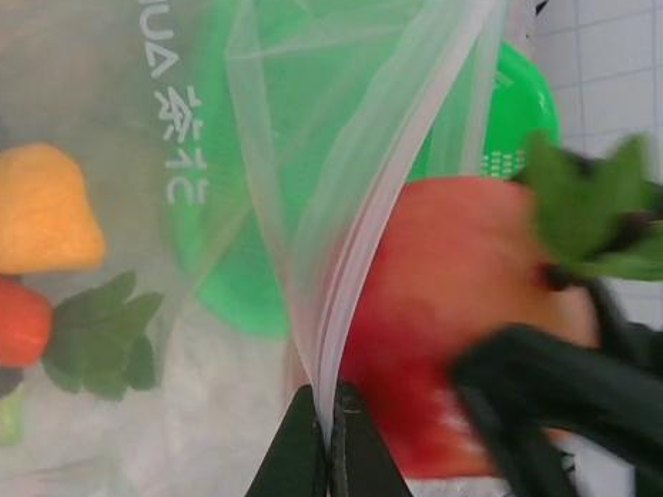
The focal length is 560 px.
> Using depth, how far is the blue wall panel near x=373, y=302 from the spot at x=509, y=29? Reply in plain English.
This image doesn't seem to have a blue wall panel in it.
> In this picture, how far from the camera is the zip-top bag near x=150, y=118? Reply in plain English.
It's roughly 347 mm from the lens.
